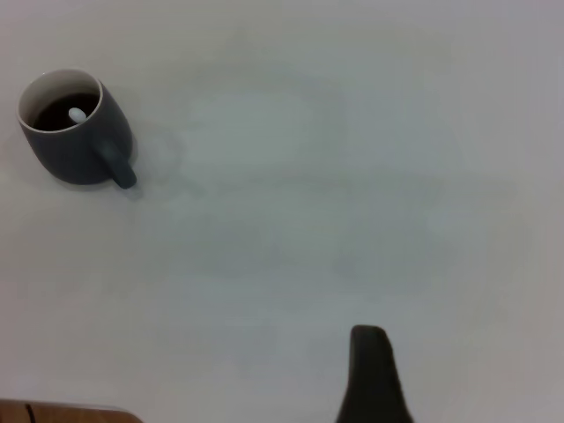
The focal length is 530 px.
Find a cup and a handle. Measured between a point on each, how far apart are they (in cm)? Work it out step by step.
Cup: pixel (86, 153), depth ≈ 51.8 cm
Handle: pixel (107, 150), depth ≈ 51.1 cm
Gap in the image plane ≈ 2.2 cm
Depth gap = 51.8 − 51.1 = 0.7 cm
Straight-line distance = √(gap in the image plane² + depth gap²) = √(2.2² + 0.7²) = 2.3 cm
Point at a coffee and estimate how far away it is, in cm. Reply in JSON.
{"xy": [54, 118], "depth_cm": 53.2}
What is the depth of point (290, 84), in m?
0.613
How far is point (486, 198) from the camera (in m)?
0.538
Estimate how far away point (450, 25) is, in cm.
65.6
